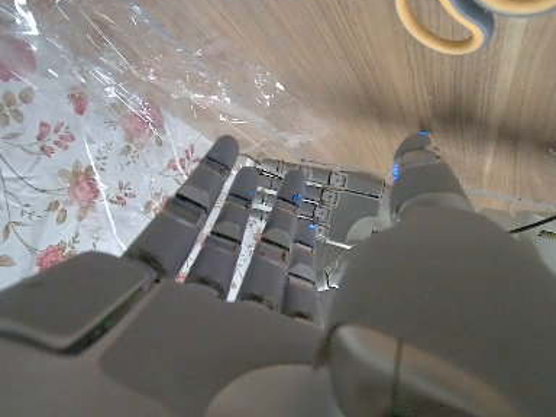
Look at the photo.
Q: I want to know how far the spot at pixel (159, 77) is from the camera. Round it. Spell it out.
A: Fifty-three centimetres
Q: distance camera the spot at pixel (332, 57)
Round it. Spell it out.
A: Thirty-two centimetres
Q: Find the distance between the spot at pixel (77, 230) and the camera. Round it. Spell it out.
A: Sixty-two centimetres
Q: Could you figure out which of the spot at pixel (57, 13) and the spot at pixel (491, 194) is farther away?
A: The spot at pixel (491, 194)
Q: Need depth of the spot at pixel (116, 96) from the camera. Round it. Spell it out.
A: Sixty-three centimetres
